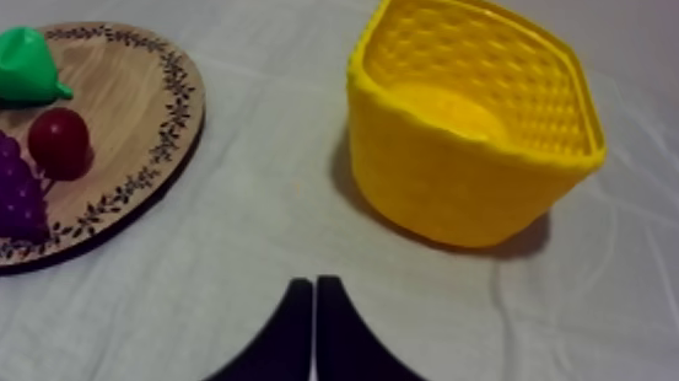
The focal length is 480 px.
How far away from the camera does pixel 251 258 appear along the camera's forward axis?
29.9 cm

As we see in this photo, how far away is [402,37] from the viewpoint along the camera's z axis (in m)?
0.41

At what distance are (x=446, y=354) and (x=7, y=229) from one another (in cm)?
28.7

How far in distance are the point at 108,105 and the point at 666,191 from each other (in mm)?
566

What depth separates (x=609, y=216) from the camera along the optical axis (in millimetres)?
392

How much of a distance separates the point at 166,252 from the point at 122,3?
35.9cm

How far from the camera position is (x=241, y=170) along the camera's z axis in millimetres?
348

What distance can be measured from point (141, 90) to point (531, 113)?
345 mm

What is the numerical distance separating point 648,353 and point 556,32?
0.44 meters

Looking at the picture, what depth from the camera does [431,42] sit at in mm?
418

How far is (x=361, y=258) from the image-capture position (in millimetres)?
315

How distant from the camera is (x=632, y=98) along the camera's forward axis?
1.835ft

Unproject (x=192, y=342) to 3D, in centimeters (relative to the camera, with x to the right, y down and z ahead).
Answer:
(-8.3, 8.6, 25.2)

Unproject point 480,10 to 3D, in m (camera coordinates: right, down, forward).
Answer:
(0.128, -0.162, 0.397)

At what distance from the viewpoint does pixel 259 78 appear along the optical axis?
42.9 centimetres

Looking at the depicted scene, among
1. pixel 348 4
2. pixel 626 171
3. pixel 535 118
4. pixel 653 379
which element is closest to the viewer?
pixel 653 379

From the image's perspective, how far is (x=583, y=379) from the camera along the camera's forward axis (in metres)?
0.28

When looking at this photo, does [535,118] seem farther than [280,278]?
Yes

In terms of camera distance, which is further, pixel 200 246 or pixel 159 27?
pixel 159 27

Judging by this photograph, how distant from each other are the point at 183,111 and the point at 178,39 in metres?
0.13

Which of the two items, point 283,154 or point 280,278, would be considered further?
point 283,154

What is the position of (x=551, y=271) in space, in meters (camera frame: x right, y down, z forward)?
(0.163, 0.062, 0.338)

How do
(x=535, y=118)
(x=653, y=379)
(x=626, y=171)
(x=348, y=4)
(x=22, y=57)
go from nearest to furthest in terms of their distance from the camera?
(x=653, y=379) < (x=22, y=57) < (x=535, y=118) < (x=626, y=171) < (x=348, y=4)
